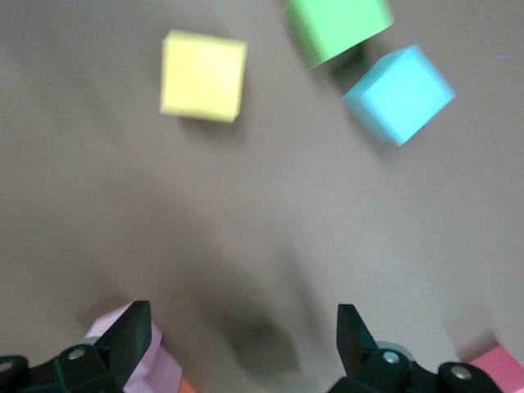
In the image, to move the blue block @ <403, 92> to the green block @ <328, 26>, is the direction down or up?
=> up
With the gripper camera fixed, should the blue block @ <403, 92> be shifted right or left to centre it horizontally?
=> left
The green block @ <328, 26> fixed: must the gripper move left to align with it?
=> No.
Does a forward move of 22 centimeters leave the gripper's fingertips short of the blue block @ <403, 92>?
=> No.
